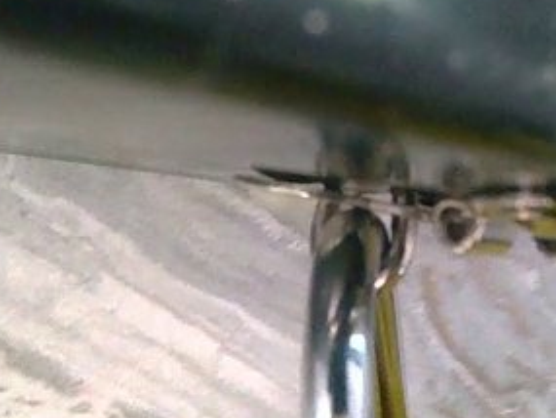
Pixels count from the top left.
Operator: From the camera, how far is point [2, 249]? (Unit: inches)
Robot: Approximately 4.1 in.
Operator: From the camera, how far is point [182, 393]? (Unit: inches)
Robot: Approximately 4.8 in.
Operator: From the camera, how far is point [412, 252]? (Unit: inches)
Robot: Approximately 6.0 in.
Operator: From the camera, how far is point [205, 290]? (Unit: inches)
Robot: Approximately 4.8 in.
